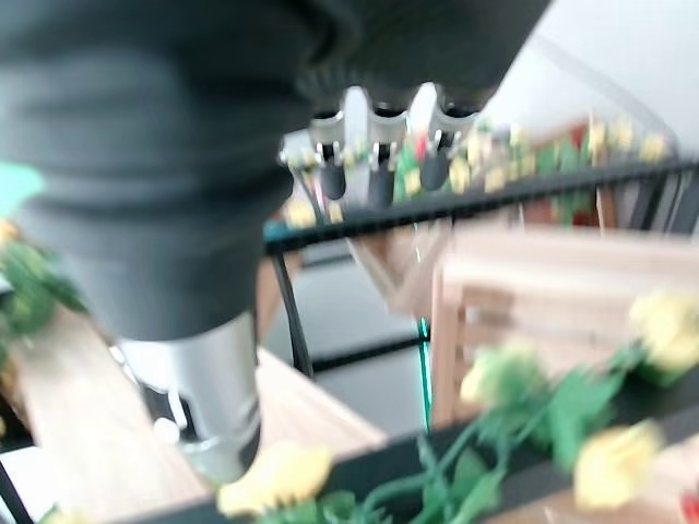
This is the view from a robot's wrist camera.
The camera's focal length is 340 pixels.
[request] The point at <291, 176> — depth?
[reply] Its depth is about 67 mm.
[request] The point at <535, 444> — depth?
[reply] Its depth is about 160 mm.
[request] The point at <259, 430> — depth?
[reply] Its depth is about 96 mm.
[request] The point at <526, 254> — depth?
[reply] Its depth is about 433 mm.
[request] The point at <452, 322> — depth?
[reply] Its depth is about 480 mm.
